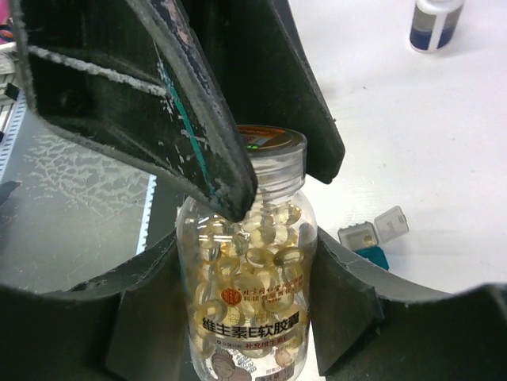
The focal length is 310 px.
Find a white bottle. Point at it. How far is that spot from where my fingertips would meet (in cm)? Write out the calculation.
Where the fingertips would meet: pixel (249, 226), depth ≈ 14.9 cm
White bottle: pixel (436, 16), depth ≈ 35.0 cm
Ahead = object depth - fingertip depth = 35.0 - 14.9 = 20.1 cm
Right of the fingertips ≈ 21.1 cm
Down from the fingertips ≈ -21.7 cm
Total distance = √(ahead² + right² + down²) = √(20.1² + 21.1² + (-21.7)²) = 36.3 cm
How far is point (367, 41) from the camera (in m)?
0.436
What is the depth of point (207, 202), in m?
0.077
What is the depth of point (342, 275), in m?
0.084
